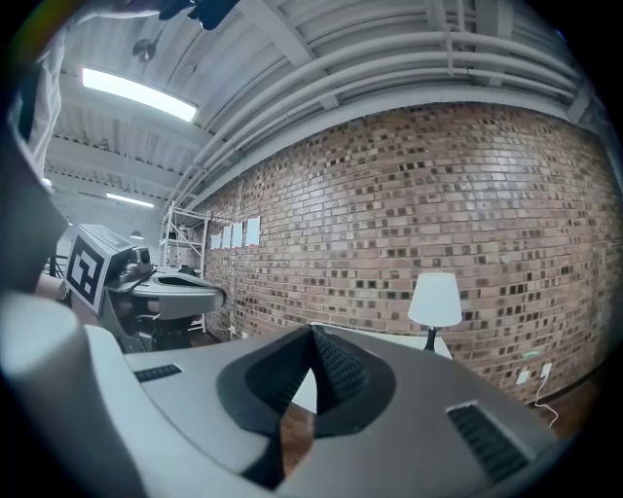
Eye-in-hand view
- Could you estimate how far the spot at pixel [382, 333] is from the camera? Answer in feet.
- Estimated at 2.4 ft.
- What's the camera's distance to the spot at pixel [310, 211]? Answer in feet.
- Approximately 3.6 ft.
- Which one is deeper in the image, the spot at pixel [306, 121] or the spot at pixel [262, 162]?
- The spot at pixel [262, 162] is further away.
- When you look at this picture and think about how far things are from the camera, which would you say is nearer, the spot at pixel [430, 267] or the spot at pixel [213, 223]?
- That's the spot at pixel [430, 267].
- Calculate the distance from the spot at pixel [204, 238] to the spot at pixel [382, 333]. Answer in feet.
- Roughly 8.5 ft in a straight line.
